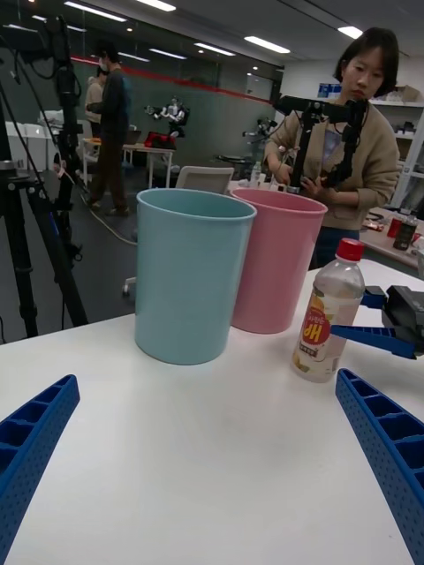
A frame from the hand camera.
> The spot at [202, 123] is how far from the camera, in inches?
215.6 inches.
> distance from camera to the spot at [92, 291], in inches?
91.1 inches.
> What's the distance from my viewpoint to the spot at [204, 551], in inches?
10.4 inches.
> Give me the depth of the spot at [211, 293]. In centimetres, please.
42.1 centimetres.
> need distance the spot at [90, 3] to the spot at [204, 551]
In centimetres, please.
576.0 centimetres.
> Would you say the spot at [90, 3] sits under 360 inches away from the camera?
Yes.
